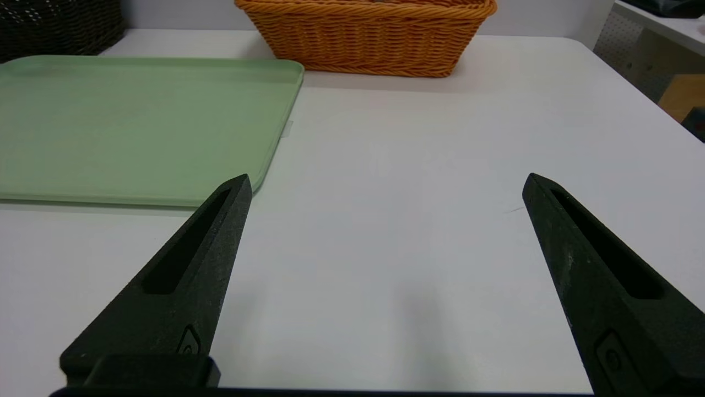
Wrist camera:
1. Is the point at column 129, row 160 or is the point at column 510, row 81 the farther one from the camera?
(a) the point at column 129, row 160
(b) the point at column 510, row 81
b
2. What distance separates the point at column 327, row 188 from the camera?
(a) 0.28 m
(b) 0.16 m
a
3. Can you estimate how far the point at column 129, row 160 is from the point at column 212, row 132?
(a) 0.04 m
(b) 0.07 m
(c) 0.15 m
b
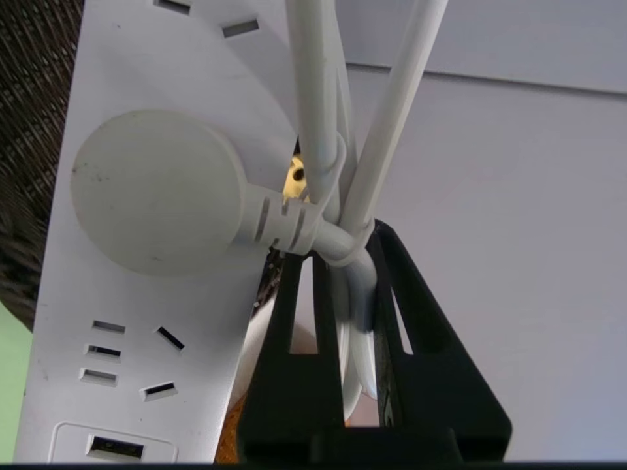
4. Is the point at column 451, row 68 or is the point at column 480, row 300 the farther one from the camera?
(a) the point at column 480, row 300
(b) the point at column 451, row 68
a
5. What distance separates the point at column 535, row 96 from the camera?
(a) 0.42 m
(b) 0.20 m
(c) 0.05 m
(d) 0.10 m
b
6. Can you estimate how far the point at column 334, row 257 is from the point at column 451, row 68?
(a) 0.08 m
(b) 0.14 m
b
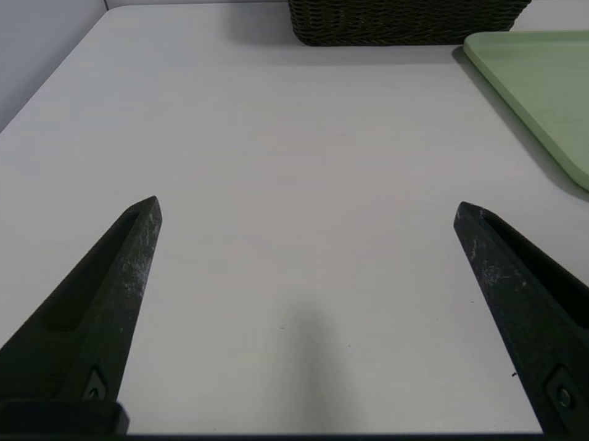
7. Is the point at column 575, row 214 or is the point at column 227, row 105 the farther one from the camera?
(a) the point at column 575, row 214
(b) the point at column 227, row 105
b
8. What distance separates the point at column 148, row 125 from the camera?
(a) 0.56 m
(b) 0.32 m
b
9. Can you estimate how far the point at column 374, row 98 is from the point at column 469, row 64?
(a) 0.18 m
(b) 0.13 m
b
